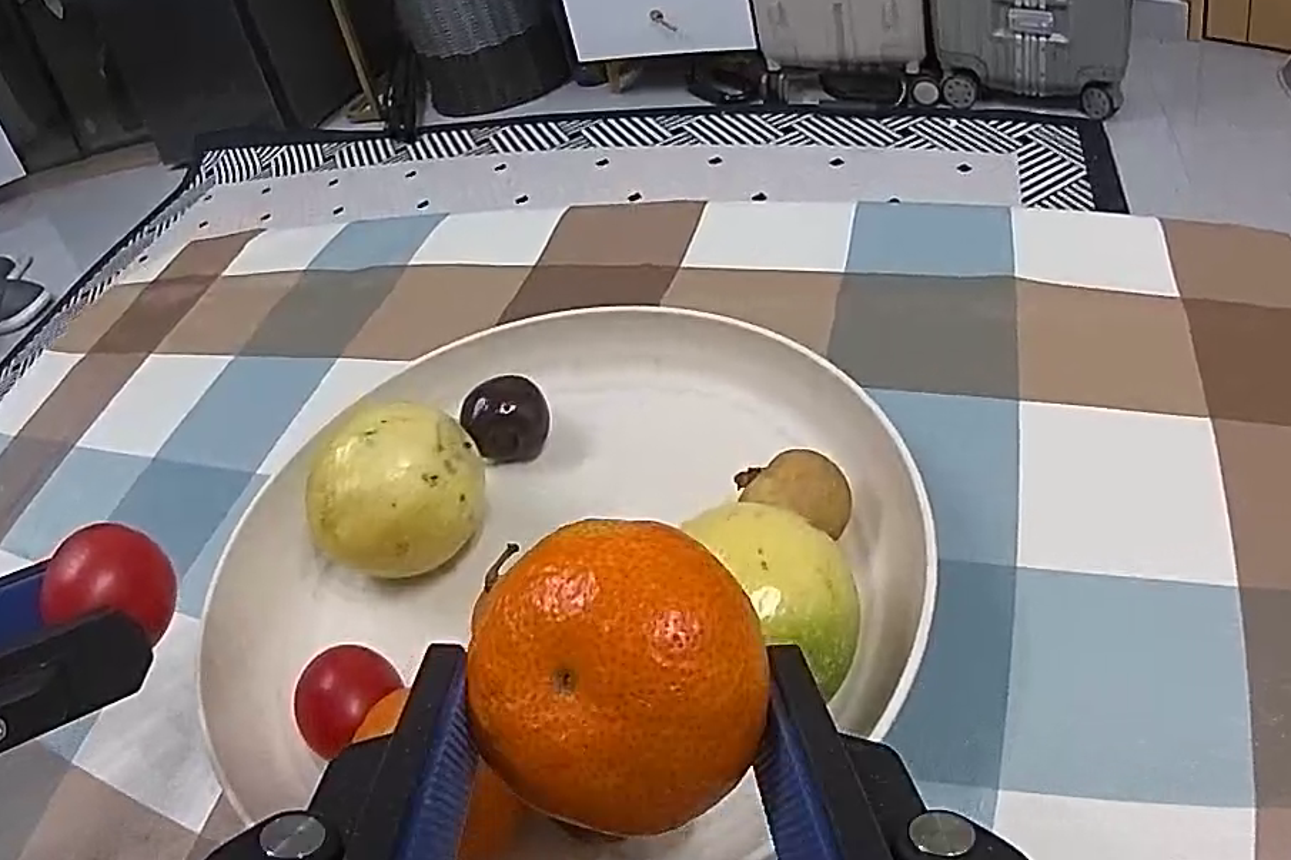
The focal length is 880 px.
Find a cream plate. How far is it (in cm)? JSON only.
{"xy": [661, 401], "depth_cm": 27.5}
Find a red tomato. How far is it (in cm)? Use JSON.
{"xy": [107, 568], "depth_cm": 15.8}
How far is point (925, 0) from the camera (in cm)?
123.1
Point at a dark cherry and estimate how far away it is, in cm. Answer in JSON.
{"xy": [502, 414], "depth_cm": 26.3}
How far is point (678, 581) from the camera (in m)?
0.104
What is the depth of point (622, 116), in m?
1.533
